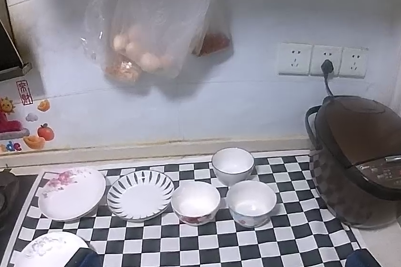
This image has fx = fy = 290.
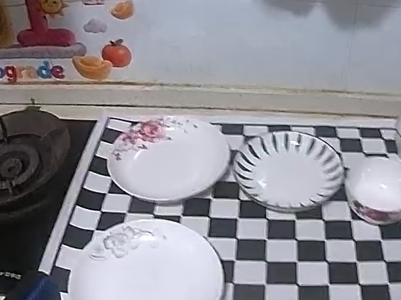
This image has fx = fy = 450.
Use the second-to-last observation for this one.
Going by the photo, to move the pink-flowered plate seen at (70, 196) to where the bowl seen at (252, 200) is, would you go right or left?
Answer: right
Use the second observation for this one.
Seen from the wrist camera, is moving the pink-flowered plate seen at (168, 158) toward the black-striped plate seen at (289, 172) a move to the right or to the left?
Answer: right
